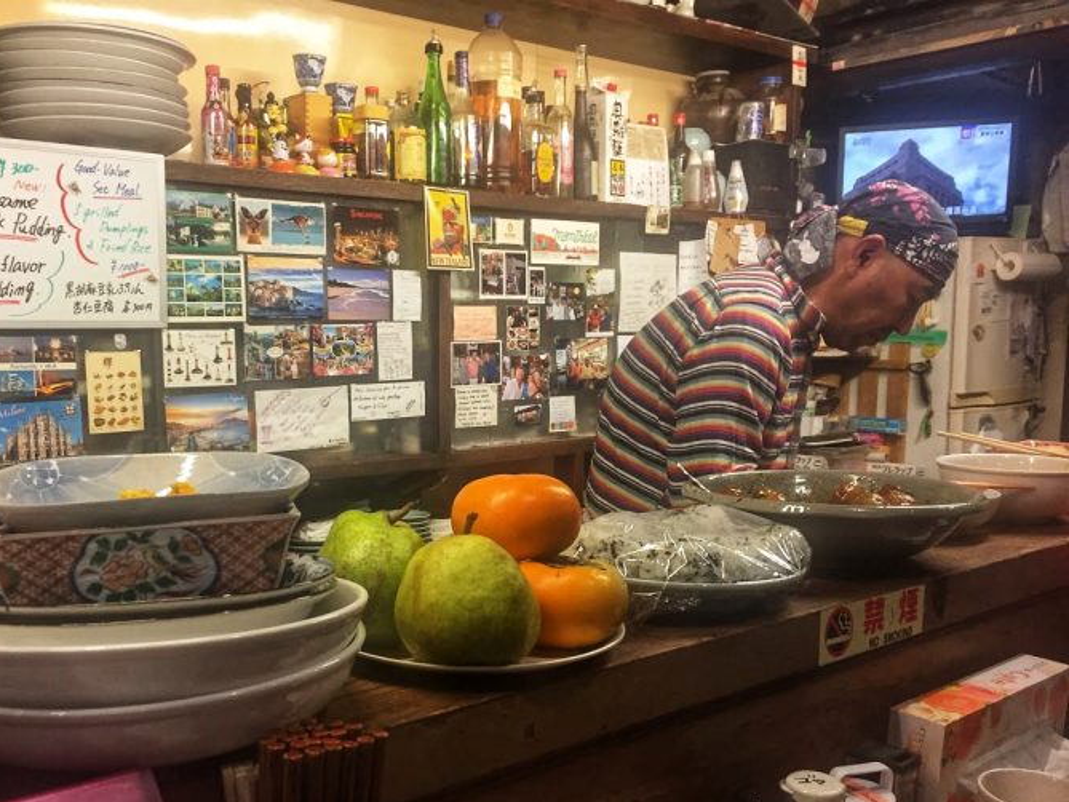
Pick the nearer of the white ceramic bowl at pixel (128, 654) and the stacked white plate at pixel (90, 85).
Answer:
The white ceramic bowl
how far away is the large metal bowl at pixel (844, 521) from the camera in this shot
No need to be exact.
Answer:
Around 156 cm
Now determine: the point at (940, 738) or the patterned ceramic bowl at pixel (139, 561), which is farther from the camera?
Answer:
The point at (940, 738)
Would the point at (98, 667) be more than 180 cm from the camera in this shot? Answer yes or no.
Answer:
No
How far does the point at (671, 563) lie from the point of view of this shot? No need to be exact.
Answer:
Around 145 cm
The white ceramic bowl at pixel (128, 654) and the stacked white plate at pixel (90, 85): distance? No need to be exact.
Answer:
Around 117 cm
